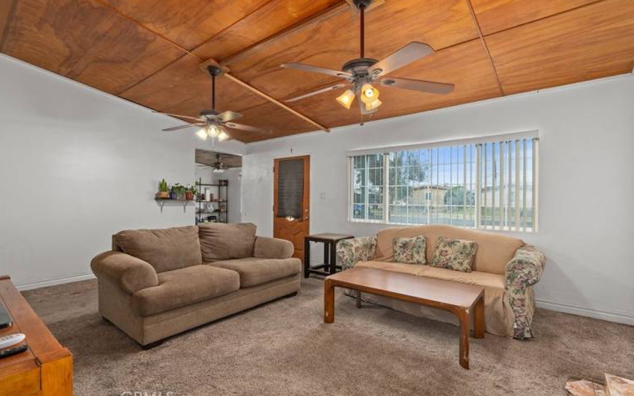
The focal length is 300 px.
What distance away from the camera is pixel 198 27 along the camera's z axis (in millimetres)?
2695

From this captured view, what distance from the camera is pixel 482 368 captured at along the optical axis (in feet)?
7.23

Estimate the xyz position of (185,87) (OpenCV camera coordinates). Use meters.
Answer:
(-1.78, -1.49, 4.06)

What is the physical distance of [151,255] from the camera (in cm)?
295

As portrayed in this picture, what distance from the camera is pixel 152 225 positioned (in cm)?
518

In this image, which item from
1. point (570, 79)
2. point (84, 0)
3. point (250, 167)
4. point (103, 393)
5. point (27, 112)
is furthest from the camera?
point (250, 167)

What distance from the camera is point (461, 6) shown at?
223 centimetres

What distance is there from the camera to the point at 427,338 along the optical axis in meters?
2.67

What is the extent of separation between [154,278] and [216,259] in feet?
3.52

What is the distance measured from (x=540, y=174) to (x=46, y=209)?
20.6 ft

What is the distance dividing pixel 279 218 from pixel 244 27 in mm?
3836

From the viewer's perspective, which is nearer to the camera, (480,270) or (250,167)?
(480,270)

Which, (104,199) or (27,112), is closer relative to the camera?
(27,112)

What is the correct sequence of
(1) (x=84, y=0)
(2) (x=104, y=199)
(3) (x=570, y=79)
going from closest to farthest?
(1) (x=84, y=0)
(3) (x=570, y=79)
(2) (x=104, y=199)

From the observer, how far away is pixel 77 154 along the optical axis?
14.3 feet

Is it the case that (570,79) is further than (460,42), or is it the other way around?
(570,79)

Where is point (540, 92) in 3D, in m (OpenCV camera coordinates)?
(2.52, -1.20, 3.47)

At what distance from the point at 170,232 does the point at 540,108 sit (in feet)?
14.3

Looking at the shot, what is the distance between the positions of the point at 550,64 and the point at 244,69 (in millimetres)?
3096

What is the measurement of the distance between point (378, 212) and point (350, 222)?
0.51 metres

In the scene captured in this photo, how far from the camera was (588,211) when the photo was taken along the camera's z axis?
3.22 meters

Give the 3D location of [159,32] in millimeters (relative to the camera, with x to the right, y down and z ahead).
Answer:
(-1476, -1553, 2810)

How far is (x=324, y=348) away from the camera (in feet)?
8.05
